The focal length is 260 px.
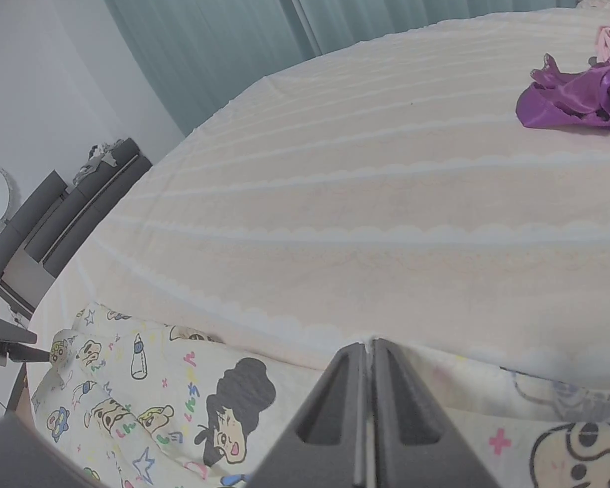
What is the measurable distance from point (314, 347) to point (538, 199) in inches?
6.75

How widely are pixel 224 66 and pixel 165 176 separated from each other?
137.3 cm

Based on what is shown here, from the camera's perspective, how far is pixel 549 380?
0.071m

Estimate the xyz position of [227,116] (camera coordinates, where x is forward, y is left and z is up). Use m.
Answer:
(0.805, 0.274, 0.415)

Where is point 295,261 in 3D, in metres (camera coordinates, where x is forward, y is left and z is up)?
(0.202, 0.007, -0.013)

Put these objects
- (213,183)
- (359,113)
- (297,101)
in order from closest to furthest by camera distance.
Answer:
1. (359,113)
2. (213,183)
3. (297,101)

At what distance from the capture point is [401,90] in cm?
33.2

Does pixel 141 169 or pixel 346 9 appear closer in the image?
pixel 346 9

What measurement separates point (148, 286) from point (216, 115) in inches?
35.17

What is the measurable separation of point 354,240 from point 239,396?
0.125 metres

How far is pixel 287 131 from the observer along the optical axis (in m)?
0.415

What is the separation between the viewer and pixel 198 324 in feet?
0.689

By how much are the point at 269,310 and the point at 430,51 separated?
0.612m

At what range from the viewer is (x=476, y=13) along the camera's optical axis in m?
0.698

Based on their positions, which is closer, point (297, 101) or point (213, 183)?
point (213, 183)

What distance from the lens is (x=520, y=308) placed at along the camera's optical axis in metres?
0.099

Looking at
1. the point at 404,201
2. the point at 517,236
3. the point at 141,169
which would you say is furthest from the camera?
the point at 141,169

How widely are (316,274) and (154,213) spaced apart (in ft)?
1.377

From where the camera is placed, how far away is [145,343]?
22.4 cm

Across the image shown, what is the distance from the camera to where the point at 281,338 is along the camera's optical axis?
0.160 meters

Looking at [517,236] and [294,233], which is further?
[294,233]

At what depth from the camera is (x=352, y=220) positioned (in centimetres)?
20.1

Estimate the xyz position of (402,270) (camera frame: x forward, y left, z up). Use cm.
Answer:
(15.0, -5.9, -1.7)
